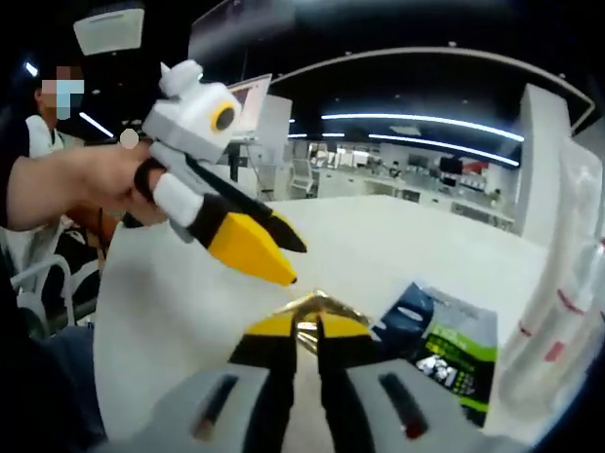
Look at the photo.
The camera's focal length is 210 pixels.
deeper of the dark sachet at <444, 341> and the gold sachet at <311, 305>:
the gold sachet
pixel <296, 67> z-depth:
2.90 m
depth reading for pixel <342, 233>:
0.38 m
estimated depth of pixel <332, 102>:
4.36 m
pixel <347, 134> camera depth:
5.03 m
greater camera distance (pixel <247, 83>, pixel <397, 160>):
pixel <397, 160>
depth reading for pixel <315, 148>:
5.06 m
